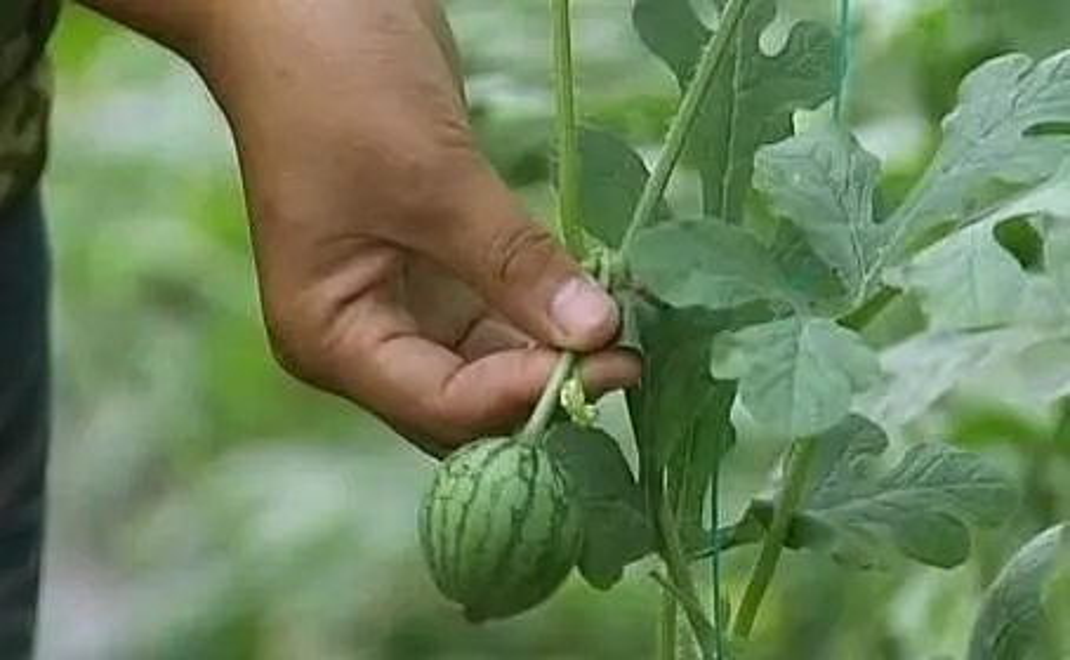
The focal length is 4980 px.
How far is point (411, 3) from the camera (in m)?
1.720
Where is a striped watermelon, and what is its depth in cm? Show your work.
Pixel: (500, 529)
Edge pixels: (491, 618), (507, 439)
Span in the image = √((507 − 491)² + (618 − 439)²) = 180 px
True span ≈ 5.5 cm
Depth = focal length × true span / span in the image = 4980 × 5.5 / 180 = 152.2 cm
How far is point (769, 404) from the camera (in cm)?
148.9
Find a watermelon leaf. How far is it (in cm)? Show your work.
Pixel: (894, 500)
Edge pixels: (753, 503), (1016, 500)
Span in the image = √((1016 − 753)² + (503 − 500)²) = 263 px
True span ≈ 8.7 cm
Depth = focal length × true span / span in the image = 4980 × 8.7 / 263 = 164.7 cm
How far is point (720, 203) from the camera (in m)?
1.633
